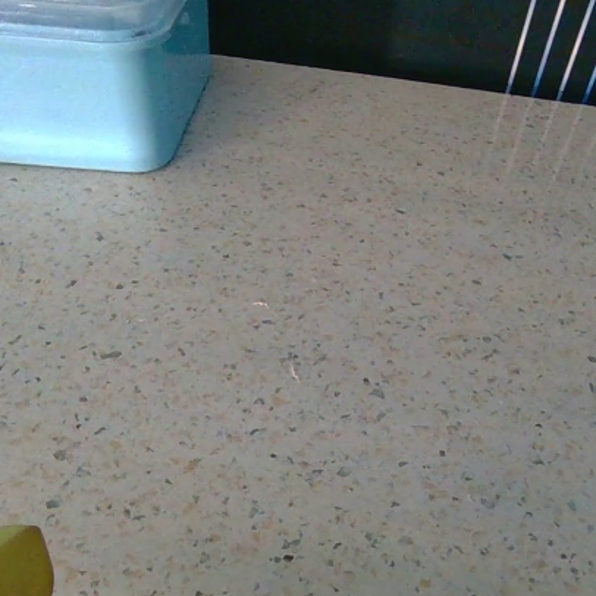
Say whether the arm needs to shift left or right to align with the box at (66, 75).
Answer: Left.
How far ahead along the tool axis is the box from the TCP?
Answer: 21.5 cm.
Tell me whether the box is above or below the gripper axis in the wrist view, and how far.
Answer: Up: 6.6 cm.
